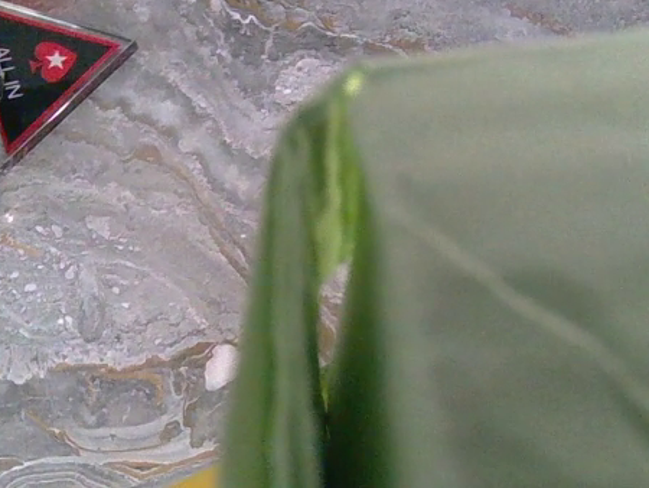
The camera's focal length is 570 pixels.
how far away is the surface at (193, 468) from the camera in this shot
0.226 m
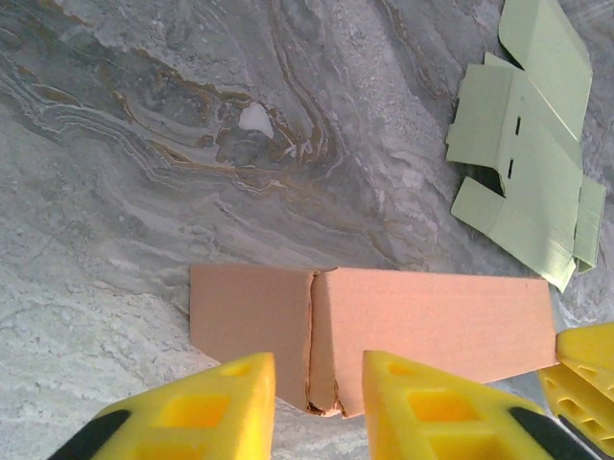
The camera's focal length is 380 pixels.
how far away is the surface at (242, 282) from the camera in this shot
0.145 m
